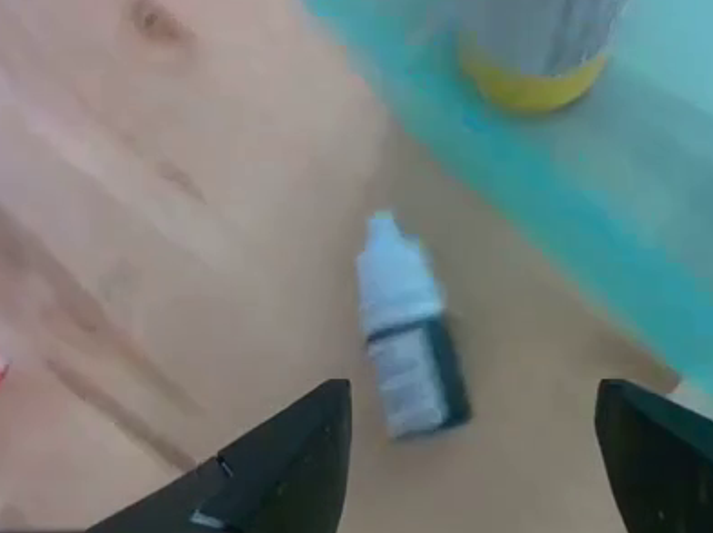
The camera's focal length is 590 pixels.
Along the camera's viewing axis, the dark label is 0.121 meters out.
The longest measurement of the dark label is around 0.021 meters.
The width of the dark label is 0.013 meters.
